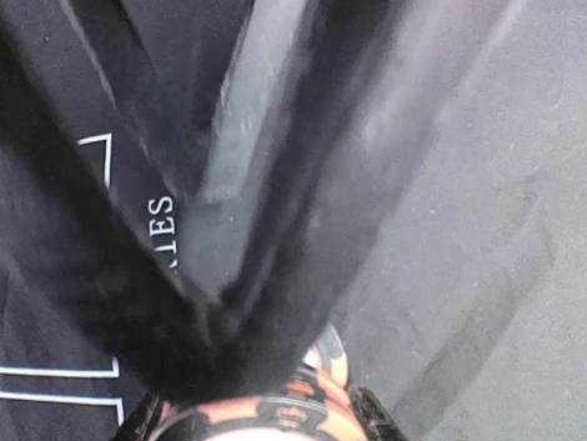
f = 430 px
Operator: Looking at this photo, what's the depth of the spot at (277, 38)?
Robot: 8.6 cm
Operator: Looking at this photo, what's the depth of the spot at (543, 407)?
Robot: 9.5 cm
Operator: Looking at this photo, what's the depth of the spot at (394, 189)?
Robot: 11.0 cm
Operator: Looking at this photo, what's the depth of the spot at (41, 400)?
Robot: 10.2 cm
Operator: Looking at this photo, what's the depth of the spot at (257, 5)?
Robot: 8.2 cm
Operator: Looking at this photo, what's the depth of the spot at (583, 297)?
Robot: 10.0 cm
